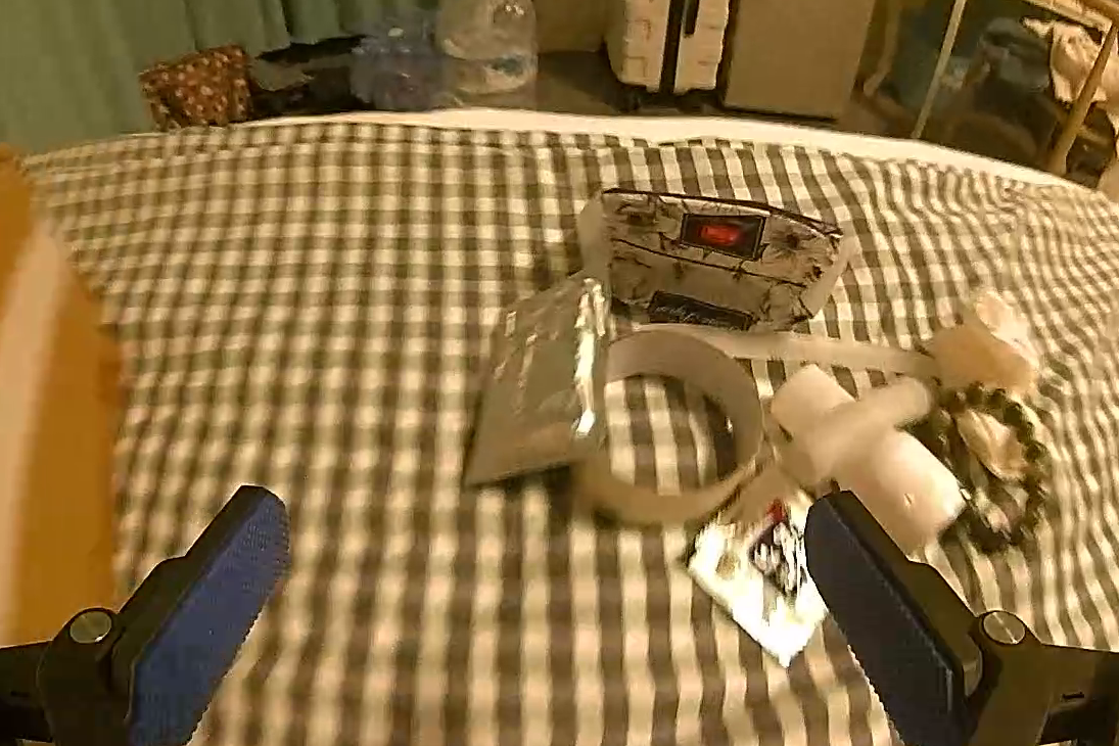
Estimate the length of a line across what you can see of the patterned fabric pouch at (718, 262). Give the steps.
Actual size ≈ 12.4 cm
Endpoints: (582, 250), (837, 274)
Apparent size = √((837 − 582)² + (274 − 250)²) = 256 px
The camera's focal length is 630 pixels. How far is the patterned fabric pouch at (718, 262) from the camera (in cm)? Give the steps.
Depth = focal length × actual size / apparent size = 630 × 12.4 / 256 = 30.5 cm
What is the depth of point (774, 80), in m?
1.557
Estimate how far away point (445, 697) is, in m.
0.192
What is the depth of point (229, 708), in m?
0.180
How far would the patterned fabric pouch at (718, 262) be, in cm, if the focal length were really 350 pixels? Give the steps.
Depth = focal length × actual size / apparent size = 350 × 12.4 / 256 = 17.0 cm
